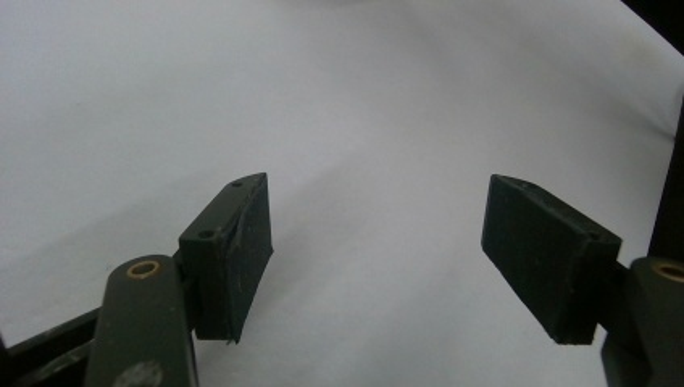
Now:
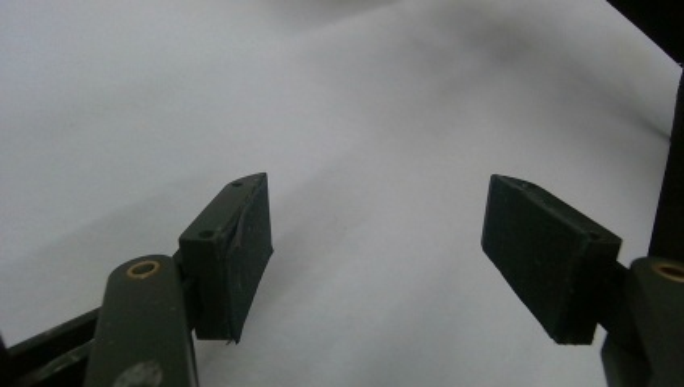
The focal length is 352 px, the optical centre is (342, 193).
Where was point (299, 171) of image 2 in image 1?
[299, 156]
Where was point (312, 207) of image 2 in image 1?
[311, 190]
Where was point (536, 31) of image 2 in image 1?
[541, 24]
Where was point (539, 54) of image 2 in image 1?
[543, 46]
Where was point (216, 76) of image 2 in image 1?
[220, 63]
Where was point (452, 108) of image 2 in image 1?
[453, 98]
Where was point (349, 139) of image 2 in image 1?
[349, 126]
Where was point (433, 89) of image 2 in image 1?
[434, 79]
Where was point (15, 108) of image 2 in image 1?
[24, 89]
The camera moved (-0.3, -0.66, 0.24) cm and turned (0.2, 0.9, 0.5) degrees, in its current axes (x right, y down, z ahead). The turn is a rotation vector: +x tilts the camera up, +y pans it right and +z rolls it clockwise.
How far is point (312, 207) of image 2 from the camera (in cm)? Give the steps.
In image 1: (311, 190)
Lens distortion: small
With the camera's turn undone = (311, 190) rotated by (-0.2, -0.9, -0.5) degrees = (305, 192)
Shift in y = 192 - 207 = -15 px
Pixels from centre = 192 - 193 = -1 px
Depth = (focal length * move down - pixels from centre * move ahead) / shift = (352 * (-0.66) - (-1) * 0.24) / (-15) = (-232.32 - (-0.24)) / (-15) = -232.08 / (-15) = 15.5 cm
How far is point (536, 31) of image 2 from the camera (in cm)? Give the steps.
In image 1: (541, 24)
Lens distortion: small
With the camera's turn undone = (541, 24) rotated by (-0.2, -0.9, -0.5) degrees = (532, 25)
Shift in y = 25 - 31 = -6 px, too small to triangulate
Depth ~ 31.8 cm
